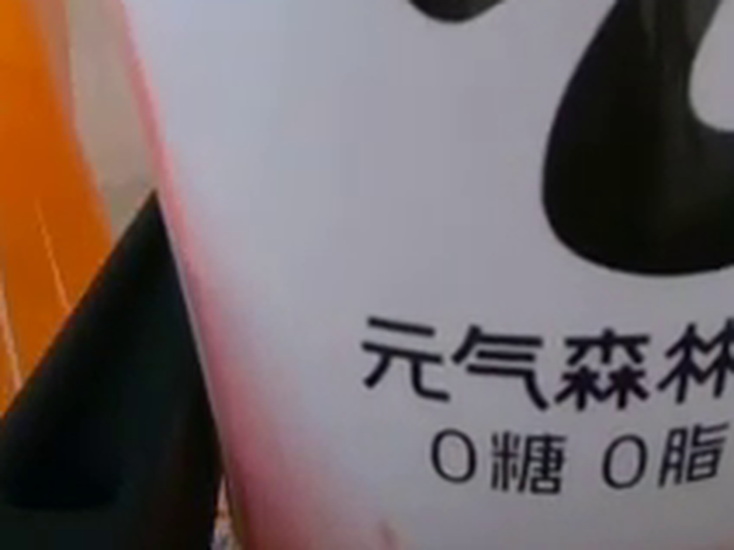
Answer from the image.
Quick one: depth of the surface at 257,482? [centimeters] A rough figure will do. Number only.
9
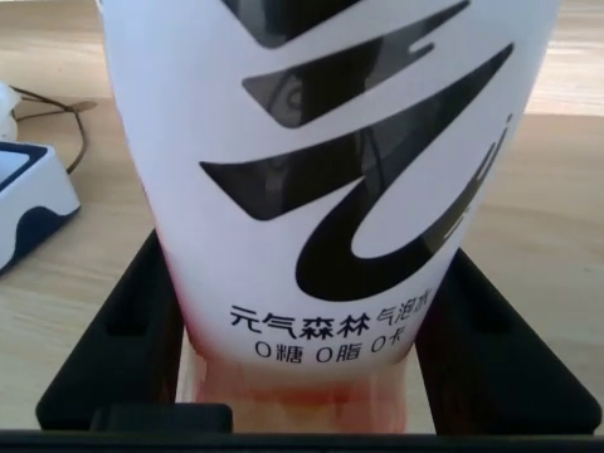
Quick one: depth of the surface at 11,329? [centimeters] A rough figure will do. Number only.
27
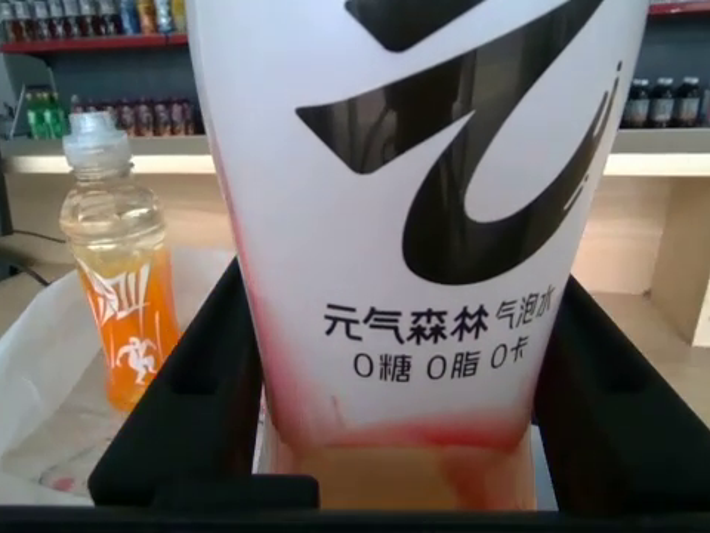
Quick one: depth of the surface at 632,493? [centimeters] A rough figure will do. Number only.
6
